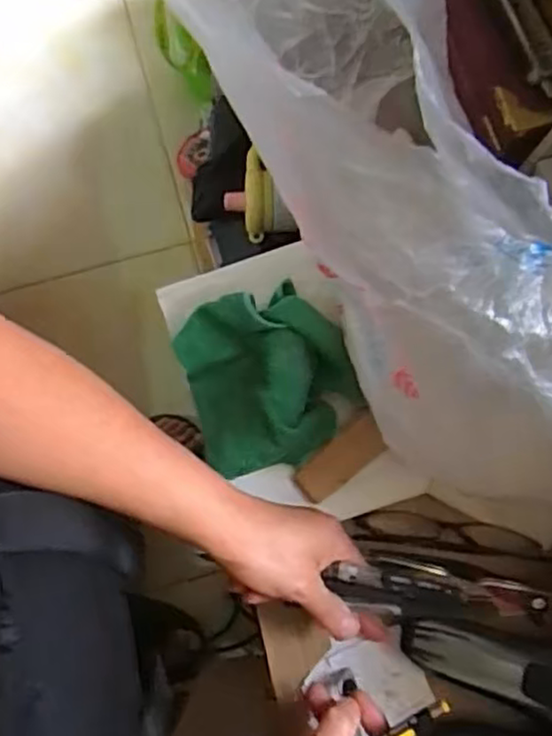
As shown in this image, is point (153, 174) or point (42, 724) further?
point (153, 174)

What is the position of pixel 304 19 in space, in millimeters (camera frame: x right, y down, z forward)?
(17, -213, 396)

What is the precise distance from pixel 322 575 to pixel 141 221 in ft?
3.47

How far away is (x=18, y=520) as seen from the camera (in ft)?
1.14

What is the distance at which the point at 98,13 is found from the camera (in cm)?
141.8

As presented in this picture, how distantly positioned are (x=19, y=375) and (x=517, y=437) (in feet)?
0.83

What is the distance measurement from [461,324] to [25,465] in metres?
0.23

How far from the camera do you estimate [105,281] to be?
134.1cm

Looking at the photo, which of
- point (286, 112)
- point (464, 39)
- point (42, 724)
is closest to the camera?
point (286, 112)

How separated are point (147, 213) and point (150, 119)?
0.22 meters

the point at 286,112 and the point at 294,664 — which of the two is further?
the point at 294,664

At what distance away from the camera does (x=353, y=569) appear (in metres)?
0.46

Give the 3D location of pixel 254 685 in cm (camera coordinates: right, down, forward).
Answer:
(-3.6, 50.7, 118.6)

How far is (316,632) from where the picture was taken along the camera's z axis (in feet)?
1.69

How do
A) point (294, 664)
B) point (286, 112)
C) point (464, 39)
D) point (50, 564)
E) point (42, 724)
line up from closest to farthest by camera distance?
point (286, 112), point (42, 724), point (50, 564), point (294, 664), point (464, 39)

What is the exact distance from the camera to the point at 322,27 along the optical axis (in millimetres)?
415

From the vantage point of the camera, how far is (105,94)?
4.764ft

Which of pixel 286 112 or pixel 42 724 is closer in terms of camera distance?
pixel 286 112

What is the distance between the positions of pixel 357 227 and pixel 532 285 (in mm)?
77

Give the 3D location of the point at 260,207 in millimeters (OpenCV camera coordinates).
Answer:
(-21, -223, 917)

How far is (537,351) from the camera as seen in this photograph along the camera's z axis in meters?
0.30

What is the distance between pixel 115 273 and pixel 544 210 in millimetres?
1142

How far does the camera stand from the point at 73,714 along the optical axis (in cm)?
33.5
